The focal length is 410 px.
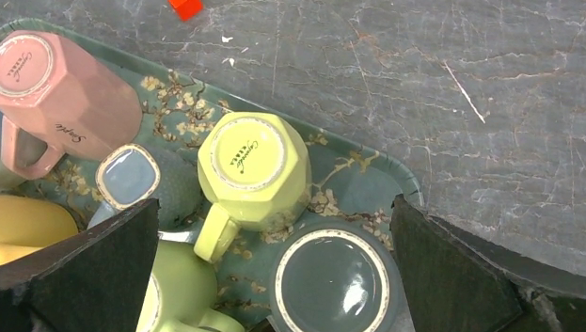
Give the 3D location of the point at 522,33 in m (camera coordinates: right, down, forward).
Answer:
(0.216, -0.125, 0.388)

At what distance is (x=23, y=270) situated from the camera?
0.081 m

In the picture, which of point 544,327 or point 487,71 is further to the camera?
point 487,71

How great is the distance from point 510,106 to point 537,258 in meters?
0.134

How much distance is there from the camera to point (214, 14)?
40.4cm

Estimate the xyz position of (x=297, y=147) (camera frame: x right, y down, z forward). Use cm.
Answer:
(0.3, -1.2, 26.4)

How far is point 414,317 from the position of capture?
128 mm

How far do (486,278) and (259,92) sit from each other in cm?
32.4

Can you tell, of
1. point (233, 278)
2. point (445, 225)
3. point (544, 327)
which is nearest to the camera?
point (544, 327)

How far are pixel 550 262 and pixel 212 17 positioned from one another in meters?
0.380

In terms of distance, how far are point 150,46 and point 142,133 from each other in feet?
0.301

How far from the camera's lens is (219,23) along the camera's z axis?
401 mm

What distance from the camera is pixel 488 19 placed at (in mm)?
392

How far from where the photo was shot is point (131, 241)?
119mm

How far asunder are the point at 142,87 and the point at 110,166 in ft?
0.436

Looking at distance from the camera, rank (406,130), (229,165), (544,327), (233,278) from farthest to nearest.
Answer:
(406,130)
(233,278)
(229,165)
(544,327)

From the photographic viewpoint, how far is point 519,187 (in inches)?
14.13

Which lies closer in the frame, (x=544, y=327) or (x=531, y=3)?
(x=544, y=327)

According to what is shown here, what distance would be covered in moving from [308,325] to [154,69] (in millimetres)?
266

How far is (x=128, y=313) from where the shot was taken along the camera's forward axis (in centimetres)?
11.7

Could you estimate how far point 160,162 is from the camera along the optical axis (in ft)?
0.929

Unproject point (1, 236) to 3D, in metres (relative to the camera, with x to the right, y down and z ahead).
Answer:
(-0.204, 0.049, 0.275)

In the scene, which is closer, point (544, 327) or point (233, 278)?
point (544, 327)
